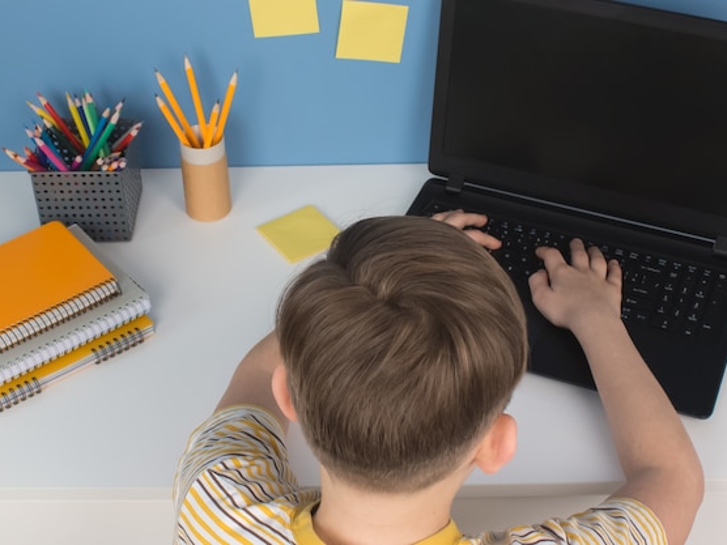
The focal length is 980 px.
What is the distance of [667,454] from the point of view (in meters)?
0.93

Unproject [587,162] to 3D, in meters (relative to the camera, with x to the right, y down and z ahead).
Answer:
(0.28, -0.14, 1.20)

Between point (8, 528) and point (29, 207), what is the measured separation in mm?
445

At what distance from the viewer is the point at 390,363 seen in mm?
663

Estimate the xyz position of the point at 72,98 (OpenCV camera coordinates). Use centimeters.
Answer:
(-38, -22, 126)

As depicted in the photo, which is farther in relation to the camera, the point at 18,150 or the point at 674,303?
the point at 18,150

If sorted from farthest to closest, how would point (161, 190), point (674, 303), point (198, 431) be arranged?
point (161, 190)
point (674, 303)
point (198, 431)

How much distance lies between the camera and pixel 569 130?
1.19 metres

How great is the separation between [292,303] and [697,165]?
64 centimetres

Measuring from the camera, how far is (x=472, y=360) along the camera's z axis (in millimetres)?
680

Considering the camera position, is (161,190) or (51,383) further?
(161,190)

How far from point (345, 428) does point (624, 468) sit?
0.37 metres

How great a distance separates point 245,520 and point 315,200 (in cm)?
58

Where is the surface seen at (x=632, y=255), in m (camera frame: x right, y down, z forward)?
(0.32, -0.02, 1.17)

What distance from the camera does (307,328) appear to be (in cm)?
70

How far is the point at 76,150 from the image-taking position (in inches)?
47.5

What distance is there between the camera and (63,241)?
3.74 feet

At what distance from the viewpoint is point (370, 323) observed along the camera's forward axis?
2.20 feet

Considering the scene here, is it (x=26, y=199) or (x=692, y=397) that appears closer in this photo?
(x=692, y=397)

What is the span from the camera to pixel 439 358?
2.19ft

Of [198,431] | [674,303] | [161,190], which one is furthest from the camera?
[161,190]

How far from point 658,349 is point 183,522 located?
54 cm

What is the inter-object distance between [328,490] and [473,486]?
22cm
